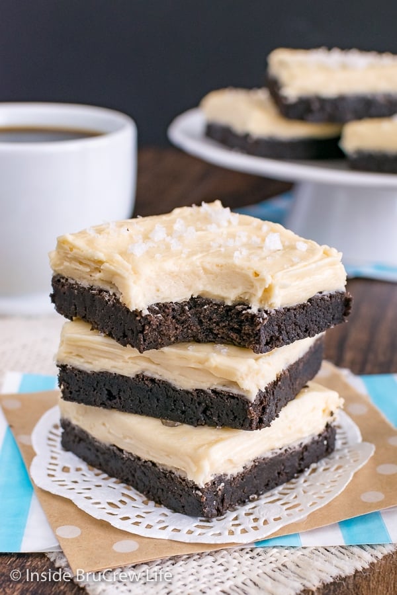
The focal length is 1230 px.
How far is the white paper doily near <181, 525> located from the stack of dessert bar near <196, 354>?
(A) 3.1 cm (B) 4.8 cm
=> (B) 4.8 cm
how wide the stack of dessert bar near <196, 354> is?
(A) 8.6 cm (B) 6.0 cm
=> (A) 8.6 cm
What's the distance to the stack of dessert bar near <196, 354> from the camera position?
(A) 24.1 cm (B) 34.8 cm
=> (B) 34.8 cm
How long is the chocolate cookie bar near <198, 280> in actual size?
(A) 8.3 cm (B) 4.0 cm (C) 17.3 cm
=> (A) 8.3 cm
